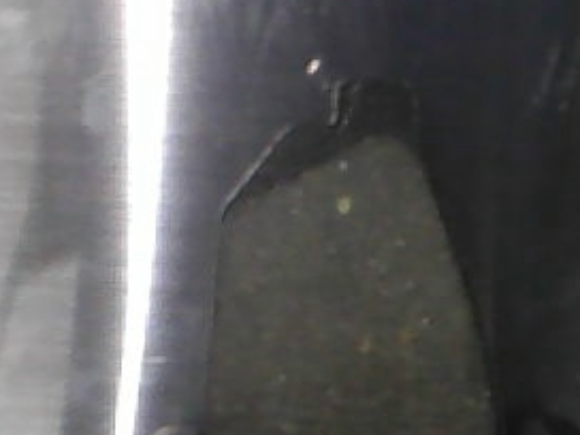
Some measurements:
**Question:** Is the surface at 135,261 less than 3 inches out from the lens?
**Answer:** no

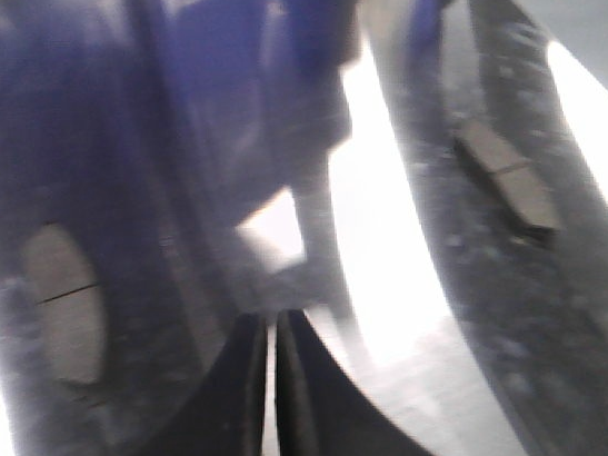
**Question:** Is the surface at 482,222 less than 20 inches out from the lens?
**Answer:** yes

